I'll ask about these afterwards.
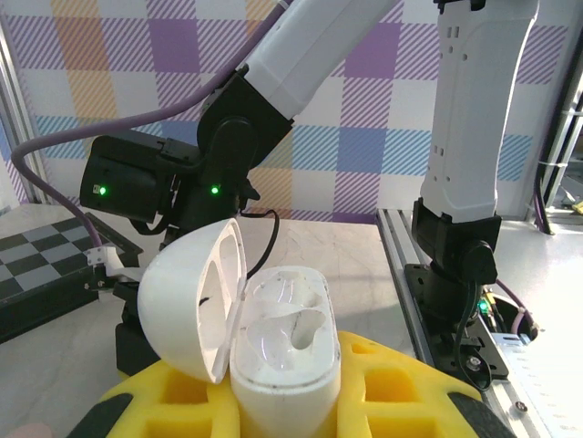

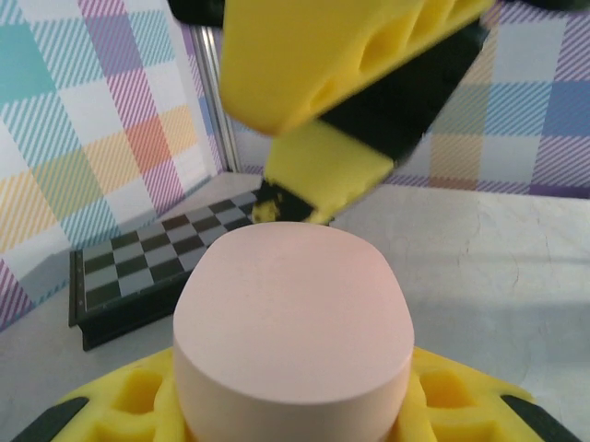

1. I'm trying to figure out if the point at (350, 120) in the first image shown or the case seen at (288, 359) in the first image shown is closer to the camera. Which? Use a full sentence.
Between the point at (350, 120) in the first image shown and the case seen at (288, 359) in the first image shown, the lens is nearest to the case seen at (288, 359) in the first image shown.
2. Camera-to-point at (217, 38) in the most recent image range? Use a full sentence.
Relative to the camera, the point at (217, 38) in the most recent image sits at a depth of 77.2cm.
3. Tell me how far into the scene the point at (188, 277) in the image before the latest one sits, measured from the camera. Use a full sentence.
From where the picture was taken, the point at (188, 277) in the image before the latest one is about 6.0cm away.
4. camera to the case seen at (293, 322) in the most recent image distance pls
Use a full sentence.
The distance from the camera to the case seen at (293, 322) in the most recent image is 5.4cm.
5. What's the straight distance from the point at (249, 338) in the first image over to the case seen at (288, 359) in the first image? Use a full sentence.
The point at (249, 338) in the first image and the case seen at (288, 359) in the first image are 0.9cm apart.
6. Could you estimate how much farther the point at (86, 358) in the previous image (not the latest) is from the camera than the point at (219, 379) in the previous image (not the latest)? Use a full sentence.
How much farther the point at (86, 358) in the previous image (not the latest) is than the point at (219, 379) in the previous image (not the latest) from the camera: 31.4cm.
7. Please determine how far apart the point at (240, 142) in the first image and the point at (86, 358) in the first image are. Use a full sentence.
A straight line from the point at (240, 142) in the first image to the point at (86, 358) in the first image would be 29.1cm long.
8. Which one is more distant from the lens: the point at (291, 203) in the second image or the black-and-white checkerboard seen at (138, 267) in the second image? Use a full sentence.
Of the two, the point at (291, 203) in the second image and the black-and-white checkerboard seen at (138, 267) in the second image, the farther is the black-and-white checkerboard seen at (138, 267) in the second image.
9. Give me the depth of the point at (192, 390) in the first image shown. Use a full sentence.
The image puts the point at (192, 390) in the first image shown at a depth of 6.7cm.
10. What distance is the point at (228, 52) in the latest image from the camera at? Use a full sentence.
Measured from the camera, the point at (228, 52) in the latest image is 6.6cm away.
